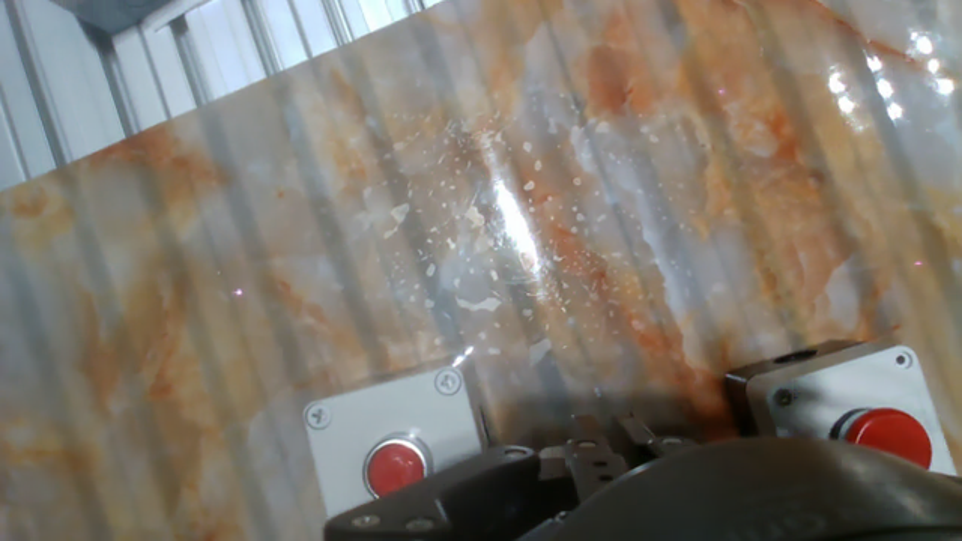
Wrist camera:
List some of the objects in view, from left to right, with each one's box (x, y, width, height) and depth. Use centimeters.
white box with red button: [304, 367, 179, 150]; 30.3 cm
white box with red button: [746, 344, 210, 131]; 31.2 cm

